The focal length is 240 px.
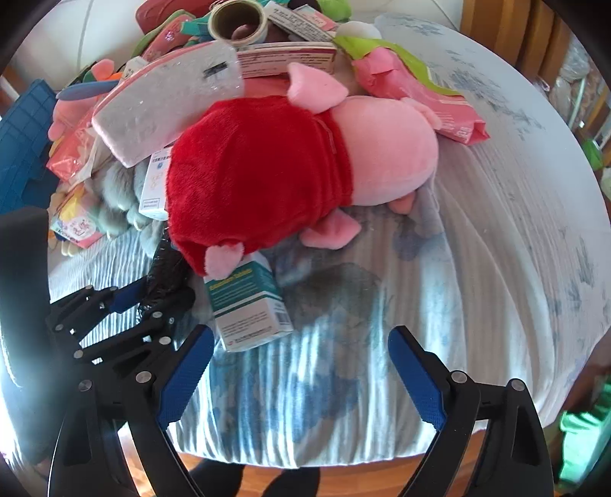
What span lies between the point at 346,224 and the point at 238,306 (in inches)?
3.54

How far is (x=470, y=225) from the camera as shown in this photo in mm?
148

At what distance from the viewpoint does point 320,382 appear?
0.140 metres

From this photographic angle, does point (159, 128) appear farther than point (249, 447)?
No

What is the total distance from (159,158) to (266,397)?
18.9 cm

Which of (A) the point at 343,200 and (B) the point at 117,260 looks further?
(B) the point at 117,260

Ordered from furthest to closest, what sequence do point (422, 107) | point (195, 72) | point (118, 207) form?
1. point (118, 207)
2. point (422, 107)
3. point (195, 72)

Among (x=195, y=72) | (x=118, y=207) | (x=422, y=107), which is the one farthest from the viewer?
(x=118, y=207)

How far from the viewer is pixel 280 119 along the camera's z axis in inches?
4.00

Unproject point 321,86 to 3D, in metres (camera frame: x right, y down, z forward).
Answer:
(0.011, -0.099, 0.109)

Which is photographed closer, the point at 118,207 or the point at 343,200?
the point at 343,200

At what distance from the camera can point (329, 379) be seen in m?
0.140

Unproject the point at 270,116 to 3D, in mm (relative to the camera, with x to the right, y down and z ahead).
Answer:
(-15, -70, 101)

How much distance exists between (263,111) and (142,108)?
0.069 meters

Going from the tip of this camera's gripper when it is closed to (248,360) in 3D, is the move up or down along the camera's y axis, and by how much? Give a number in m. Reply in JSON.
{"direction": "down", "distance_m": 0.036}

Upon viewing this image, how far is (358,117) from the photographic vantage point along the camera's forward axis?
11.2 cm

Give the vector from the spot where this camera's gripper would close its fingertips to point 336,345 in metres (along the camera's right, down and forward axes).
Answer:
(0.022, 0.021, 0.017)

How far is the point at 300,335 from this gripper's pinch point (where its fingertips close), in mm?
29

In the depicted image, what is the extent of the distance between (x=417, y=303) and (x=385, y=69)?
166 mm

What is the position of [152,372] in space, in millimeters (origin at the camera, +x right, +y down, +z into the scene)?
(-55, 42, 66)

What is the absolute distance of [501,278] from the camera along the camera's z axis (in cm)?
13.1

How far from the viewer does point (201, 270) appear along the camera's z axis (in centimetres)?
12.0

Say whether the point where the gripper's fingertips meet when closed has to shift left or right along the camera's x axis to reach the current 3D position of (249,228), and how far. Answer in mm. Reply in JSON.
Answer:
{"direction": "left", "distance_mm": 27}

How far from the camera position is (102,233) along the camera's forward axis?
0.719 ft

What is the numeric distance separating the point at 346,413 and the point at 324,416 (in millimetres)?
15

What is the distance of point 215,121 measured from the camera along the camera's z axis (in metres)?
0.097

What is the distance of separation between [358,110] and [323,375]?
0.166 meters
